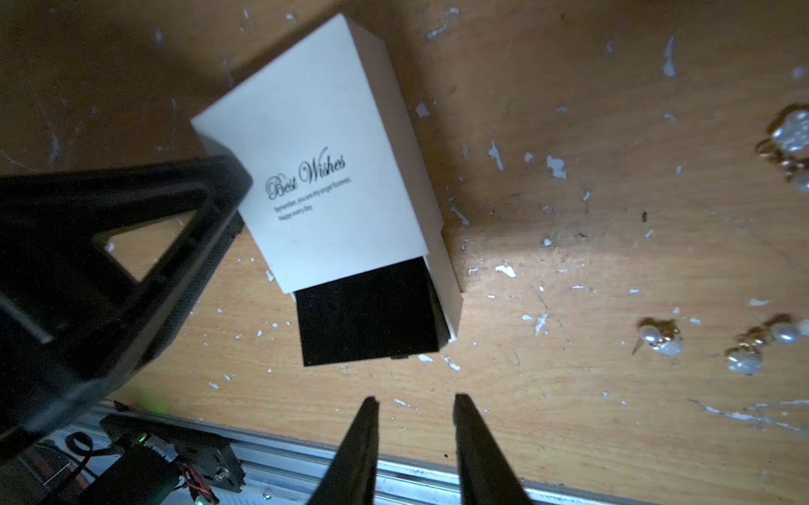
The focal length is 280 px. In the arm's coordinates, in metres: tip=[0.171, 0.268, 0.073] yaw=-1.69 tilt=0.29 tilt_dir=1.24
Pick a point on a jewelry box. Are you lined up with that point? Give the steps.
Jewelry box: pixel (323, 152)
Going straight down, the gripper lands at: (451, 300)
Gap right in the image ≈ -0.045 m
Gap up in the image ≈ 0.074 m
Image right, in the arm's axes = (cos(yaw), sin(yaw)) = (cos(-1.69), sin(-1.69)) = (-0.119, -0.993)
Image up, in the arm's axes = (-sin(yaw), cos(yaw)) = (0.993, -0.119)
Move = gap right × image right + gap up × image up = -0.045 × (-0.119, -0.993) + 0.074 × (0.993, -0.119) = (0.079, 0.036) m
New position = tip + move = (0.171, 0.268) + (0.079, 0.036) = (0.250, 0.304) m
Length of the move = √(0.079² + 0.036²) = 0.087 m
Lined up (within 0.02 m)? 0.087 ≥ 0.02, so no
